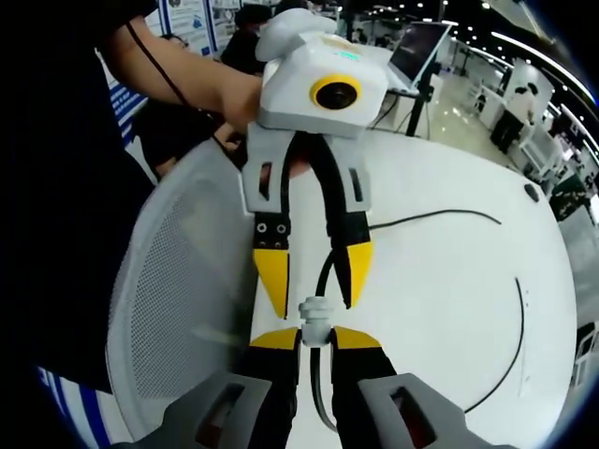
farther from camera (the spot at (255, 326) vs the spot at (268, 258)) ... The spot at (255, 326).
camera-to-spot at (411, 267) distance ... 29.3 cm.
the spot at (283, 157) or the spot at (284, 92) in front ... The spot at (284, 92).
